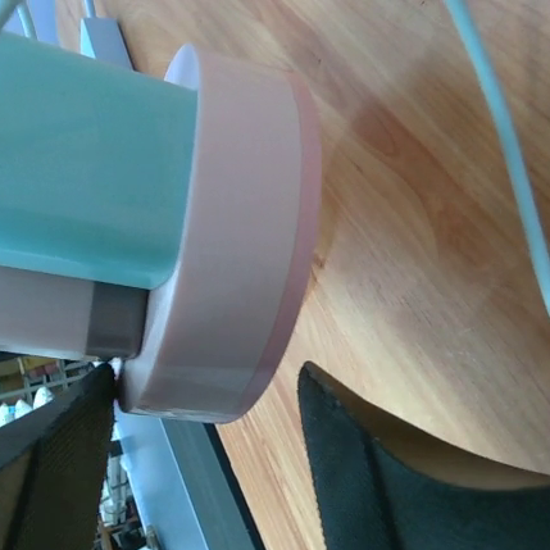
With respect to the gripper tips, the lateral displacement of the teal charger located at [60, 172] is 2.6 centimetres left.
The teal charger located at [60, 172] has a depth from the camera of 8.9 centimetres.
